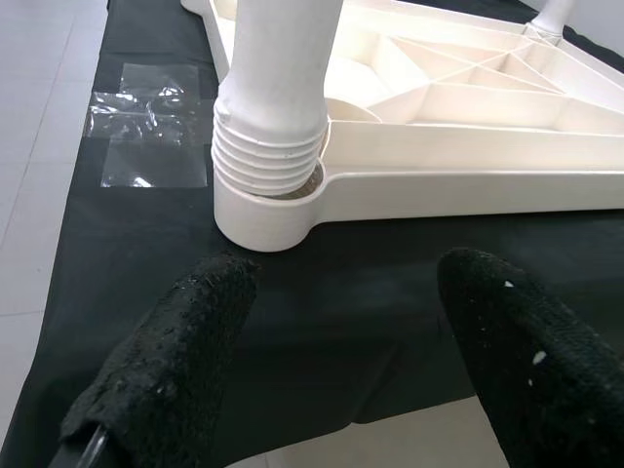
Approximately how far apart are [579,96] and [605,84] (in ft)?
0.08

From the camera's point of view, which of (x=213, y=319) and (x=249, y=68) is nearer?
(x=213, y=319)

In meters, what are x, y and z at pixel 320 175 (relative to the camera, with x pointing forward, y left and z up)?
(0.204, -0.003, 0.029)

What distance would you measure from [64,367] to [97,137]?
0.485 ft

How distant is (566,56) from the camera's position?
16.64 inches

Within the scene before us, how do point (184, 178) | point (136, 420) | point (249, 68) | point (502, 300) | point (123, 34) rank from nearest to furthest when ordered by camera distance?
point (136, 420), point (502, 300), point (249, 68), point (184, 178), point (123, 34)

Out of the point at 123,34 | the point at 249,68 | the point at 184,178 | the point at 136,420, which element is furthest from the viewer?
the point at 123,34

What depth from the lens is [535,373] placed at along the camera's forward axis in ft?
0.21

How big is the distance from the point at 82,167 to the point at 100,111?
0.06m

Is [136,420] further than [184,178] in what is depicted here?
No

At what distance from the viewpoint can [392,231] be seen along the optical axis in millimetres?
240

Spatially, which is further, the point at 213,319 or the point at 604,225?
the point at 604,225

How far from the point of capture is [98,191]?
21.9cm

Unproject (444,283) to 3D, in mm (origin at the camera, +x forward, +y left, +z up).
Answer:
(98, -32, -13)

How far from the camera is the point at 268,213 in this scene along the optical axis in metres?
0.19

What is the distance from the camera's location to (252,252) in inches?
8.29

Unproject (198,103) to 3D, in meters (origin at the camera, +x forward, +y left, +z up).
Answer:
(0.296, 0.087, 0.096)

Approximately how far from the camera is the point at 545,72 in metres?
0.44

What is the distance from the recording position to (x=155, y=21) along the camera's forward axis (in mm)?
378

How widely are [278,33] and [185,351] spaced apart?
12.2 cm

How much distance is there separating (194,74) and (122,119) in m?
0.09

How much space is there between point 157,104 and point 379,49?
0.20m

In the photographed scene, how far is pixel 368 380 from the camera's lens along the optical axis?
0.722 ft
